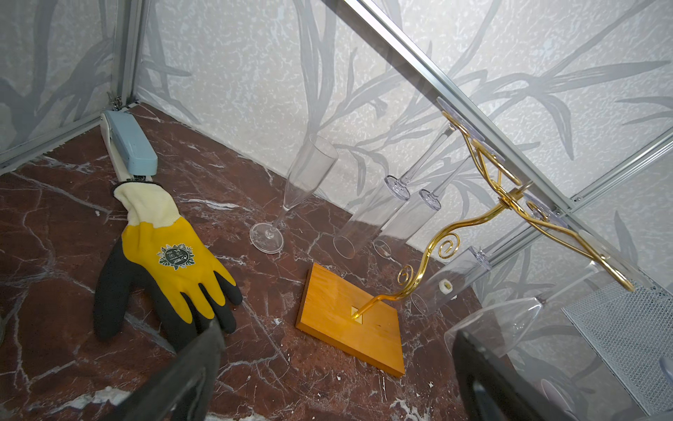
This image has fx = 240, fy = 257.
- Still short of the glove at (160,259) after the jaws advance 35 centimeters straight ahead? (Y/N)
- N
- State whether the glove at (160,259) appears left or right of the gripper. Tell me briefly.
- For the glove at (160,259), it's left.
